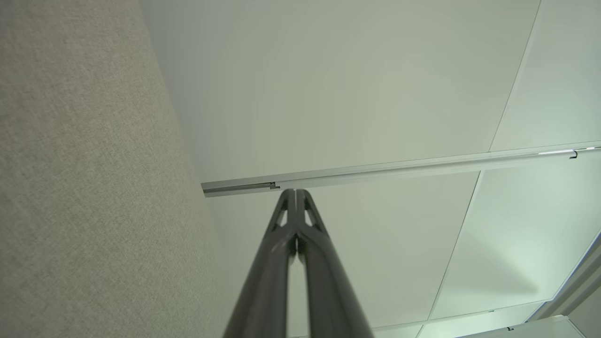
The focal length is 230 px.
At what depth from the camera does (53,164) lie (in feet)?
0.50

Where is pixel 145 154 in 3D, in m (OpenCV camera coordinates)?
(-0.178, -0.027, 0.263)

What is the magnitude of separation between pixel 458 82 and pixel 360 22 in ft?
1.01

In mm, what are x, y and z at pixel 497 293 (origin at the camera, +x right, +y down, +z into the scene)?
(1002, 589, 1127)

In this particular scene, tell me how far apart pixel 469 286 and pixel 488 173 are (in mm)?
648

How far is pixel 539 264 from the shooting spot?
1.03 metres

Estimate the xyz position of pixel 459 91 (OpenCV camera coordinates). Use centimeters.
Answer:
(42.9, -23.5, 61.4)

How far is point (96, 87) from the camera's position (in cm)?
20.1

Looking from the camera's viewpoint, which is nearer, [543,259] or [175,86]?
[175,86]

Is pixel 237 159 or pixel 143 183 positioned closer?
pixel 143 183

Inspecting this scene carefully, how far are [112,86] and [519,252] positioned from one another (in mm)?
1442

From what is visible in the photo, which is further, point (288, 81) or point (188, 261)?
point (288, 81)

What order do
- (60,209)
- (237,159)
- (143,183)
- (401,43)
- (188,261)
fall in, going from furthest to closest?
1. (237,159)
2. (401,43)
3. (188,261)
4. (143,183)
5. (60,209)

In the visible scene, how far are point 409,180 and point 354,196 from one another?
187 millimetres

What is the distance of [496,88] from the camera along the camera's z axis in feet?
2.00

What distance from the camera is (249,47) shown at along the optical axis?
22.13 inches

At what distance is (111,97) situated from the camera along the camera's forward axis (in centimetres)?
21.9

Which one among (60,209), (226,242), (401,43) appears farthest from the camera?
(226,242)

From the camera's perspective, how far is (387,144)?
69.2cm

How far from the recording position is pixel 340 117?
0.65m

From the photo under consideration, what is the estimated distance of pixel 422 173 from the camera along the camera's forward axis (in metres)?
0.75

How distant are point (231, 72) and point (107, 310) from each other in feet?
1.83

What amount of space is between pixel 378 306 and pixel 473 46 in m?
1.09
